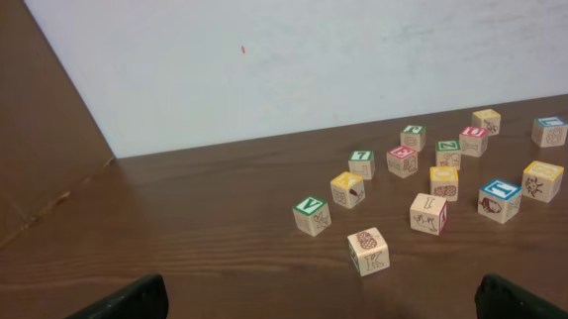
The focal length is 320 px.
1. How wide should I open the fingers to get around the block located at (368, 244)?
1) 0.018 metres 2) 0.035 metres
2
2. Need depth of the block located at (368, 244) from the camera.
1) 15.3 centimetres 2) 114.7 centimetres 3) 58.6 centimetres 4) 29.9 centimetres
4
